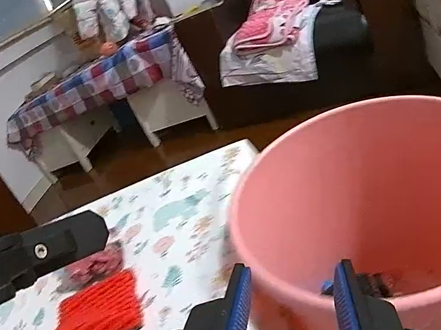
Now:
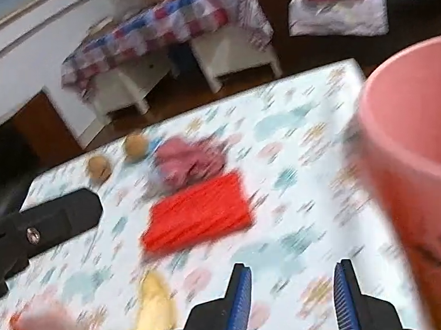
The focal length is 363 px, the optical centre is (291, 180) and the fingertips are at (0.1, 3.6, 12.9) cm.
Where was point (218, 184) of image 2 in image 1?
[115, 282]
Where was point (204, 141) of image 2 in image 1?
[110, 231]
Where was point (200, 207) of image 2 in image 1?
[100, 305]
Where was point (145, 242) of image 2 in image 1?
out of view
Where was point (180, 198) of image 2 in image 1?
[85, 295]
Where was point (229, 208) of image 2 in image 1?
[122, 309]
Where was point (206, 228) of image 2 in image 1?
[104, 327]
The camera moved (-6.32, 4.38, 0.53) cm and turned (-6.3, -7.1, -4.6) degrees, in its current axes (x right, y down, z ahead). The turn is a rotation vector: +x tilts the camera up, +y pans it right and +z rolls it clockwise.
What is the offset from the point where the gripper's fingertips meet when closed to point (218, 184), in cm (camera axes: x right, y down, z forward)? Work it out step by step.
Same point in image 1: (115, 282)
Lens distortion: too large to triangulate
Depth ~ 30.0 cm
Right of the camera = (x - centre x) * depth / focal length = (218 - 291) * 30.0 / 363 = -6.0 cm
Down from the camera = (y - centre y) * depth / focal length = (184 - 180) * 30.0 / 363 = 0.3 cm
From the fingertips = (right, down, depth) - fingertips = (-6.0, 0.3, 30.0) - (0.1, 3.6, 12.9) = (-6.1, -3.3, 17.1) cm
Would closing now pinch that exact spot? no
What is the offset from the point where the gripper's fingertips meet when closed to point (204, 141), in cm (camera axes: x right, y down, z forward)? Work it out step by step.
Same point in image 1: (110, 231)
Lens distortion: too large to triangulate
Depth ~ 33.0 cm
Right of the camera ~ -8.1 cm
Down from the camera ~ -3.6 cm
From the fingertips = (right, down, depth) - fingertips = (-8.1, -3.6, 33.0) - (0.1, 3.6, 12.9) = (-8.2, -7.2, 20.1) cm
Would closing now pinch that exact spot? no
